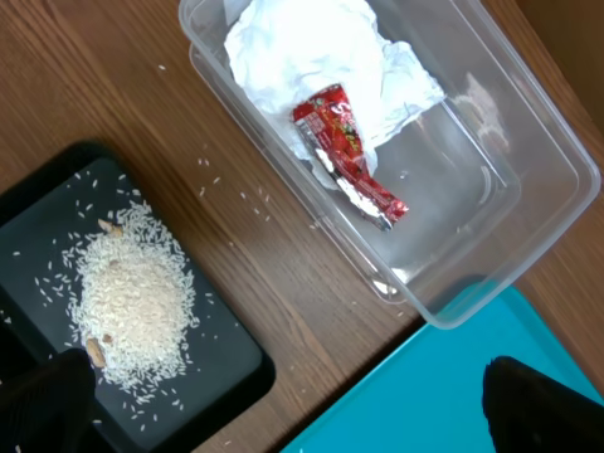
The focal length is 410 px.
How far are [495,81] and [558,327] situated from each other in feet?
0.928

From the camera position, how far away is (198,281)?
385 mm

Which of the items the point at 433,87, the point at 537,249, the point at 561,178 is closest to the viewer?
the point at 537,249

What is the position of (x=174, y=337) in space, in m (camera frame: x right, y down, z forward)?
(-0.121, 0.106, 0.383)

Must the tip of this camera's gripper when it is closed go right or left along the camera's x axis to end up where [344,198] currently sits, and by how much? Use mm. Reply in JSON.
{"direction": "right", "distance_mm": 42}

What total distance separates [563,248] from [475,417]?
20.6cm

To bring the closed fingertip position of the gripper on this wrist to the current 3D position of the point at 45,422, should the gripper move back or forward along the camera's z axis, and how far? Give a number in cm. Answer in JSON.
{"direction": "back", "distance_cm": 1.8}

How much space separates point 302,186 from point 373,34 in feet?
0.510

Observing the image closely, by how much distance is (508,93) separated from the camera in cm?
34.6

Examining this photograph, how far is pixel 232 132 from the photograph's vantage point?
0.387m

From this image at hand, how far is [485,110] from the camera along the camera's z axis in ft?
1.277

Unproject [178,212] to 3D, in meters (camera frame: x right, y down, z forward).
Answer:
(-0.117, -0.013, 0.382)

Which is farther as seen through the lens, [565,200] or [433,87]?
[433,87]

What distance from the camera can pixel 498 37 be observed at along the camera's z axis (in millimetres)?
319

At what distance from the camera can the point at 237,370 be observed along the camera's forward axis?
1.294 feet

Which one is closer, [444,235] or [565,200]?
[565,200]

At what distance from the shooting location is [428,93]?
39.2 cm

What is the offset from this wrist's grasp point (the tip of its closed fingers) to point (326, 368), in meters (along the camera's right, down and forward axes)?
(0.028, 0.108, 0.316)

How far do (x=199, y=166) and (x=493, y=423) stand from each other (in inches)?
13.32

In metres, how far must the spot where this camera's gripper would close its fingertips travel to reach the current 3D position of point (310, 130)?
0.289

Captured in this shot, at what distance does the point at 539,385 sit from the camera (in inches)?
3.06

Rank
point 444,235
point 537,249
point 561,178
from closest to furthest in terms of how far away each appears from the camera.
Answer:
point 537,249 → point 561,178 → point 444,235

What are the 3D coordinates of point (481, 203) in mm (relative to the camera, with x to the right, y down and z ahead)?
(184, -24, 425)

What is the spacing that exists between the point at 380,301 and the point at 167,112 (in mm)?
277

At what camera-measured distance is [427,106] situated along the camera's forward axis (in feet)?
1.286

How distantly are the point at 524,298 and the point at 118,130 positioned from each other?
440 millimetres

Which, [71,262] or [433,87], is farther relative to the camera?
[433,87]
